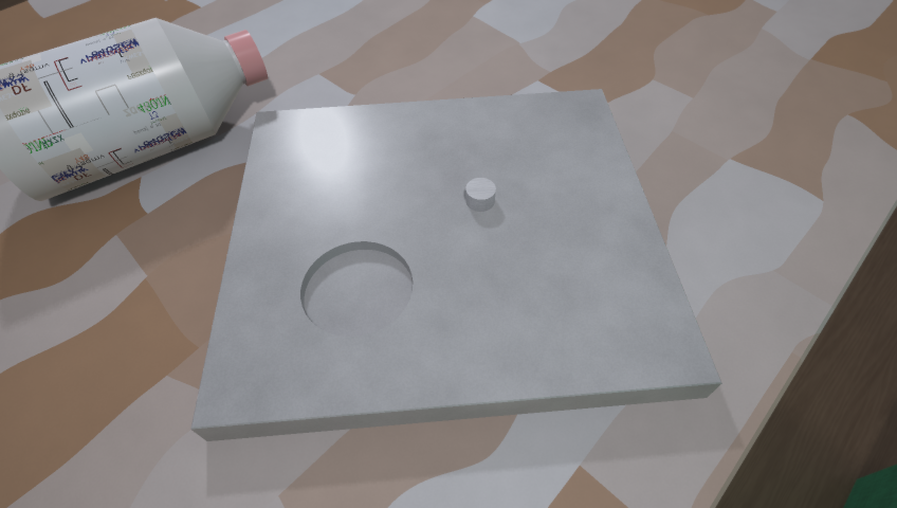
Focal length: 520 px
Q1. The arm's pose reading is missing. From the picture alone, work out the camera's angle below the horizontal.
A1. 54 deg

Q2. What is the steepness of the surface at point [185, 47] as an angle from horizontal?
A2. 45 deg

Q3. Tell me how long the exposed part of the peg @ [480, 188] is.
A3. 1 centimetre

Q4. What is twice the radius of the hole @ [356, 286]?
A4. 5 centimetres

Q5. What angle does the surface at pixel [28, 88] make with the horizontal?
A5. 25 deg

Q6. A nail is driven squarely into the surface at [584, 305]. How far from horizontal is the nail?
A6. 90 deg

